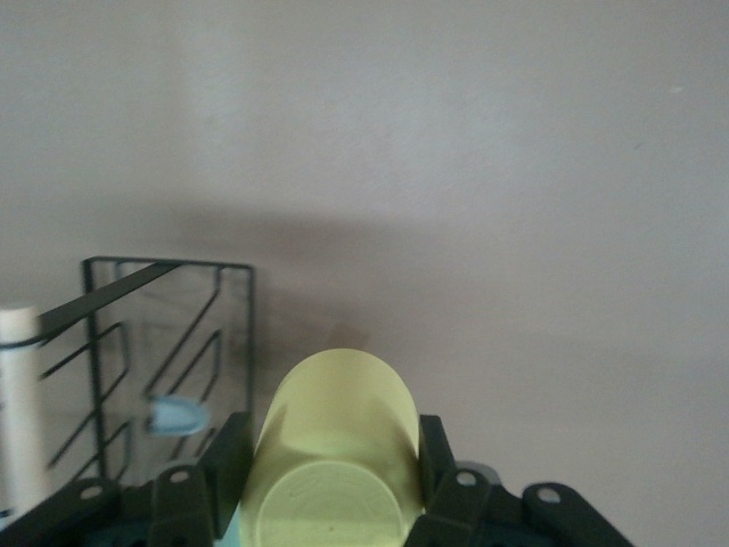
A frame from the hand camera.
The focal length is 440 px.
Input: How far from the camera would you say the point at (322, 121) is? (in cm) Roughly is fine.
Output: 33
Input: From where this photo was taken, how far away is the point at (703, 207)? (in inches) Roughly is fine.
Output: 14
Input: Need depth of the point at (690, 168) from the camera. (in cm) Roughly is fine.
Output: 35
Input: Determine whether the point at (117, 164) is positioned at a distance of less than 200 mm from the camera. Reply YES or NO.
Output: NO
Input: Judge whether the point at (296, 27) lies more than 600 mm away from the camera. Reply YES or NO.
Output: NO
